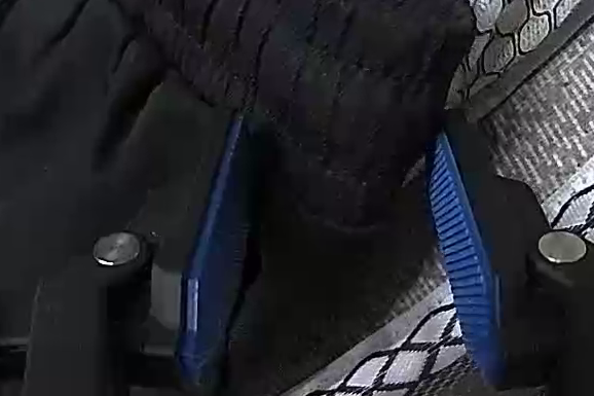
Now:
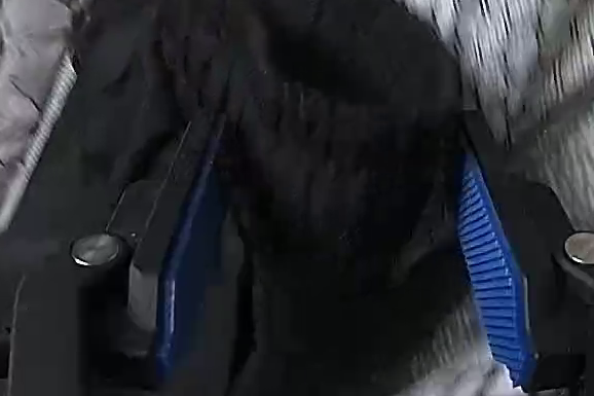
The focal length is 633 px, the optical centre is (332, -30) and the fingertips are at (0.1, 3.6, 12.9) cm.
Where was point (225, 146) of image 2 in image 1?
[244, 126]
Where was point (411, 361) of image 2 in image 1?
[372, 305]
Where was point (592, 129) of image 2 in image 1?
[539, 91]
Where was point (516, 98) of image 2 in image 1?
[475, 62]
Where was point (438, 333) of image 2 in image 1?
[399, 278]
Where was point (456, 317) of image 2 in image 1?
[415, 263]
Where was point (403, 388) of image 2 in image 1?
[366, 335]
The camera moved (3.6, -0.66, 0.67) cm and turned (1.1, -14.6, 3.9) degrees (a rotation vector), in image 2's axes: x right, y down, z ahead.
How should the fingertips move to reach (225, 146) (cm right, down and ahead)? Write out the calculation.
Match in image 1: (244, 126)
Lens distortion: small
Corrected for the turn = (244, 126) rotated by (-1.1, 14.6, -3.9) degrees = (417, 139)
Parallax in x = 417 - 225 = 192 px
Pixels from centre = 417 - 332 = 85 px
Depth = (focal length * move right - pixels from centre * move ahead) / parallax = (633 * 3.6 - 85 * 0.67) / 192 = (2278.8 - 56.95) / 192 = 2221.85 / 192 = 11.6 cm
Right of the camera = (x - centre x) * depth / focal length = (225 - 332) * 11.6 / 633 = -2.0 cm
Down from the camera = (y - centre y) * depth / focal length = (146 - (-30)) * 11.6 / 633 = 3.2 cm
Offset = (right, down, depth) - fingertips = (-2.0, 3.2, 11.6) - (0.1, 3.6, 12.9) = (-2.1, -0.4, -1.3) cm
Between the fingers? maybe
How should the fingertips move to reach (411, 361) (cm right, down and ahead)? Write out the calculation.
Match in image 1: (372, 305)
Lens distortion: noticeable, but triangulation still works here
Corrected for the turn = (372, 305) rotated by (-1.1, 14.6, -3.9) degrees = (567, 331)
Parallax in x = 567 - 411 = 156 px
Pixels from centre = 567 - 332 = 235 px
Depth = (focal length * move right - pixels from centre * move ahead) / parallax = (633 * 3.6 - 235 * 0.67) / 156 = (2278.8 - 157.45) / 156 = 2121.35 / 156 = 13.6 cm
Right of the camera ≈ 2.0 cm
Down from the camera ≈ 9.8 cm
Offset = (right, down, depth) - fingertips = (2.0, 9.8, 13.6) - (0.1, 3.6, 12.9) = (1.9, 6.2, 0.7) cm
Between the fingers? no
